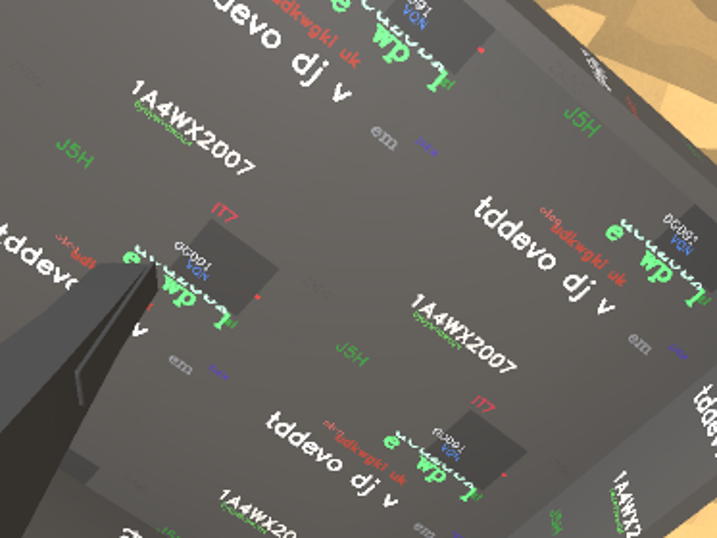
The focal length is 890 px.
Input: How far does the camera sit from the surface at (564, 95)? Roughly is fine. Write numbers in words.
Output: Eighteen centimetres.
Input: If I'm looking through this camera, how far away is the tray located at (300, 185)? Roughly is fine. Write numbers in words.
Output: Twenty centimetres.
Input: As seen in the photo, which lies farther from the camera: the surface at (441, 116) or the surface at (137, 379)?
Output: The surface at (137, 379).
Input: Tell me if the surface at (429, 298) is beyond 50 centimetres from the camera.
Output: No.
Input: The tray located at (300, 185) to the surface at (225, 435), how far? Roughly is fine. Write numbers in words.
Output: Seven centimetres.
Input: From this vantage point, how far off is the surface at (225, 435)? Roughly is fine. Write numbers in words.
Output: Twenty-three centimetres.
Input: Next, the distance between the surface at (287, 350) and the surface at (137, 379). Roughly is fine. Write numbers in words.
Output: Four centimetres.
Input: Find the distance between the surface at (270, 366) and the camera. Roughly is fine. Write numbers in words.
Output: Twenty-two centimetres.
